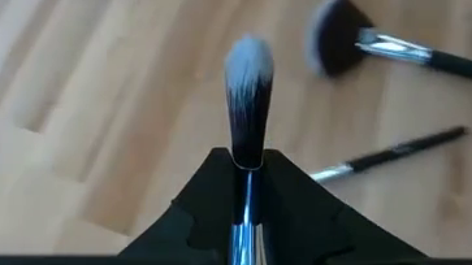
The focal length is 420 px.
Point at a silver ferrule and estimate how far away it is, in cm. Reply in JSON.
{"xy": [385, 46], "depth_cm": 28.9}
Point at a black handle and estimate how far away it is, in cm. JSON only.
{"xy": [446, 63], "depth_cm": 27.9}
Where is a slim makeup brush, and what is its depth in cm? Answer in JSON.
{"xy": [246, 143], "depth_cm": 9.9}
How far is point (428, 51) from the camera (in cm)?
28.4
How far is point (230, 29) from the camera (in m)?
0.317
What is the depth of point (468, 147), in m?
0.262
